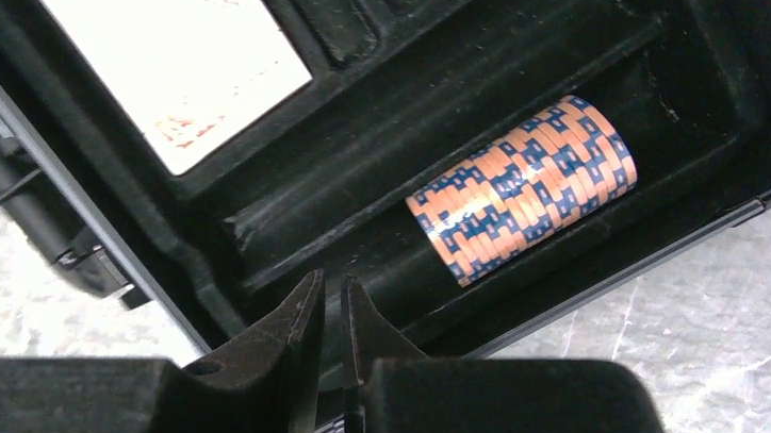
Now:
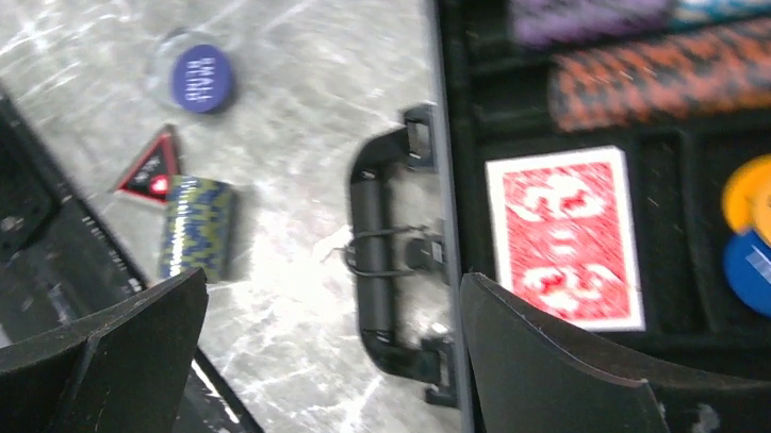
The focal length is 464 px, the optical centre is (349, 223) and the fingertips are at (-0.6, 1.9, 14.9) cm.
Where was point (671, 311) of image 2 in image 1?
[346, 35]
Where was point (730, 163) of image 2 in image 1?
out of view
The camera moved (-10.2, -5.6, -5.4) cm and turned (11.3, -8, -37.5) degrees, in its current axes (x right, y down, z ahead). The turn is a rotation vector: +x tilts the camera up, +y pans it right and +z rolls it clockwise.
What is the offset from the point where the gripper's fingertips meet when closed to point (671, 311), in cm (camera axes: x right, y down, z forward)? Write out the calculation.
In image 1: (346, 35)
Lens distortion: small
With the camera's turn undone = (346, 35) rotated by (-11.3, 8, 37.5) degrees = (489, 181)
Disparity in x = 489 − 671 = -182 px
Pixels from centre = 489 − 349 = 140 px
Depth = (focal length × move right − pixels from centre × move ahead) / disparity = (464 × (-10.2) − 140 × (-5.4)) / (-182) = (-4732.8 − (-756)) / (-182) = -3976.8 / (-182) = 21.9 cm
Right of the camera ≈ 15.5 cm
Down from the camera ≈ 4.2 cm
Offset = (right, down, depth) − fingertips = (15.5, 4.2, 21.9) − (-0.6, 1.9, 14.9) = (16.1, 2.3, 7.0) cm
Is that point where the fingertips would close? no
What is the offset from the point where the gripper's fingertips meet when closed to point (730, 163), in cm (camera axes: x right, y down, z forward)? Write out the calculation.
In image 1: out of view, so can't triangulate
Estimated depth ≈ 23.1 cm
Right of the camera ≈ 19.3 cm
Down from the camera ≈ -3.0 cm
Offset = (right, down, depth) − fingertips = (19.3, -3.0, 23.1) − (-0.6, 1.9, 14.9) = (19.9, -4.9, 8.2) cm
Is that point where the fingertips would close? no
